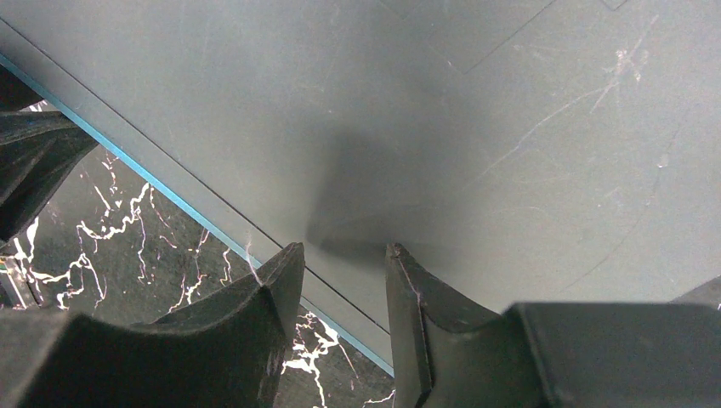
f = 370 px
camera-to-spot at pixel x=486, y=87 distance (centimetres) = 12
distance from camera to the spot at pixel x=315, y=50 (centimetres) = 13
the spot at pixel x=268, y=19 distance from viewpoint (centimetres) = 13
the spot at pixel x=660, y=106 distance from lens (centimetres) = 11
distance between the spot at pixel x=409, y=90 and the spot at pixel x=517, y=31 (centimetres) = 4
